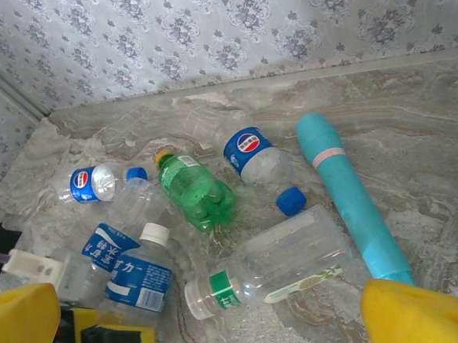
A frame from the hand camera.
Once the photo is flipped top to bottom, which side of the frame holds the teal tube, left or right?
right
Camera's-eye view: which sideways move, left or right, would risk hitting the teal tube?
right
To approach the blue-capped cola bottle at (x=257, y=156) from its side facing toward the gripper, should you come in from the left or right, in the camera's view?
left
